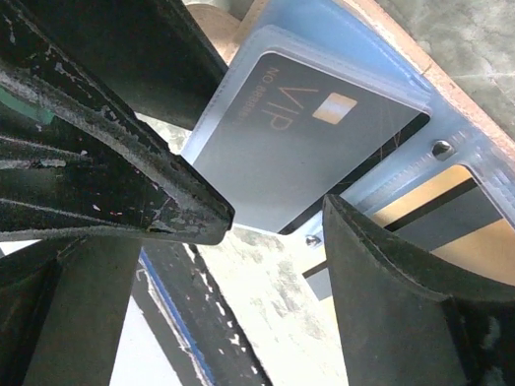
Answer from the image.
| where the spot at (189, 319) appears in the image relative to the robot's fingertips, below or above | below |
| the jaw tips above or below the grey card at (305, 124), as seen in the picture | below |
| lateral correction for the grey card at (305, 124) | right |
